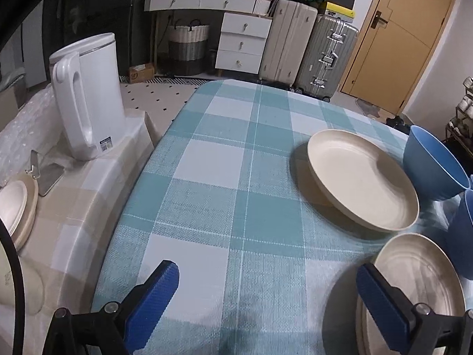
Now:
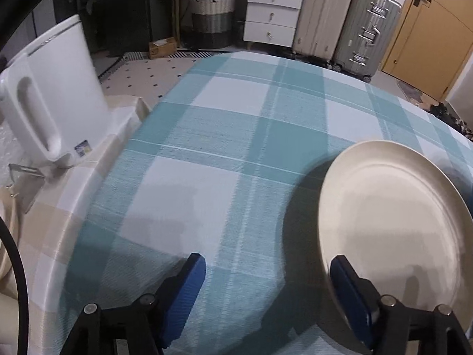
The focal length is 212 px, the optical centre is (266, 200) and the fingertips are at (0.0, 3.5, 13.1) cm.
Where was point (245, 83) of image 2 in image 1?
[237, 101]
